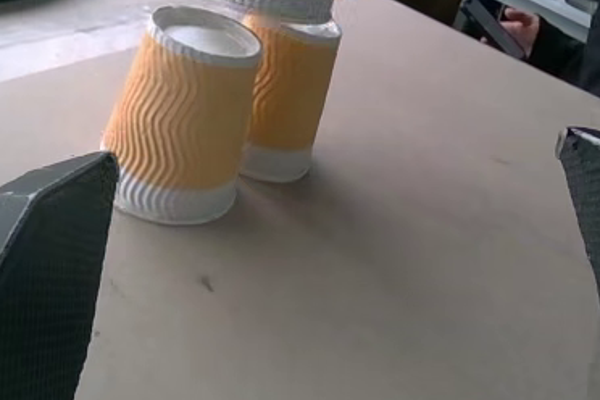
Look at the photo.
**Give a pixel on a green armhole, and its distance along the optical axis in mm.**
can't see any green armhole

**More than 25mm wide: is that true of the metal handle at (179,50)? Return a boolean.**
no metal handle visible

